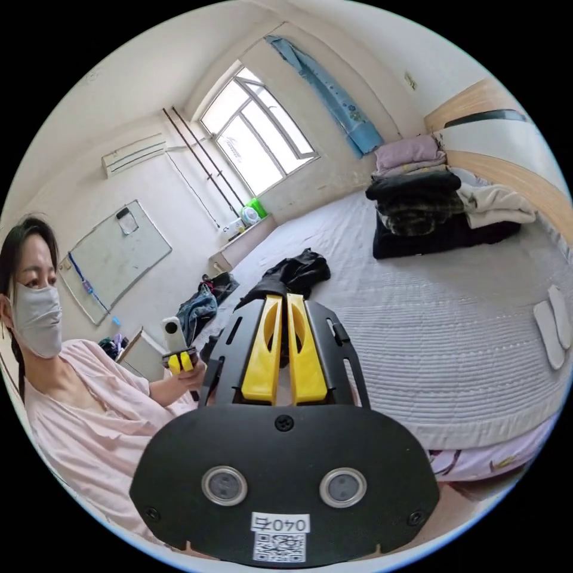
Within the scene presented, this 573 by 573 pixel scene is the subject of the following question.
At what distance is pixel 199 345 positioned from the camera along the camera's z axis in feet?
2.61

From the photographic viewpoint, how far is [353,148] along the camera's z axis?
130.5 cm

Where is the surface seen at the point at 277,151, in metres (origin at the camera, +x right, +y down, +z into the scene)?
(-0.159, -2.079, 1.948)

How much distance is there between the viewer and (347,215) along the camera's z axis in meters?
1.16

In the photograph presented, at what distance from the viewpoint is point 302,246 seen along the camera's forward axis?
1.12 metres

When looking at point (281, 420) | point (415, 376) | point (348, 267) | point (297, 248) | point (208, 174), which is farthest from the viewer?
point (208, 174)

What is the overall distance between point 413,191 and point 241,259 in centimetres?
200.4

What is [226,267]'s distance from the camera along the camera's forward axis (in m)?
2.05

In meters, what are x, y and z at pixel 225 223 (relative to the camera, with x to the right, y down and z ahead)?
(-0.938, -1.037, 2.287)

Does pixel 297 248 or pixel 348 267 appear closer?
pixel 348 267

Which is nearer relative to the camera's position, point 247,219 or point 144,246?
point 144,246

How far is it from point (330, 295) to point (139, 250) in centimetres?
215.3

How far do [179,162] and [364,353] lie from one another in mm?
3129

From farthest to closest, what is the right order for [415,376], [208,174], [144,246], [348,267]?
1. [208,174]
2. [144,246]
3. [348,267]
4. [415,376]

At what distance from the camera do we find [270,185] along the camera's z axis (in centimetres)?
239.4

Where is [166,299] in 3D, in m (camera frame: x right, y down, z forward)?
(-1.458, 0.075, 1.712)

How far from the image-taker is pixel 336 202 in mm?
1760

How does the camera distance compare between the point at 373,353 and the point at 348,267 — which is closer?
the point at 373,353

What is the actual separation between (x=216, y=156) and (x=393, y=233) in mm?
3152

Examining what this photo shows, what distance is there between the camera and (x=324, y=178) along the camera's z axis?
1793 millimetres

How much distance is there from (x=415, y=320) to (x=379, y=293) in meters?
0.14

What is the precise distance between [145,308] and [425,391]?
2299mm

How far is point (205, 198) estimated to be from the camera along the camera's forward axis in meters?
2.08
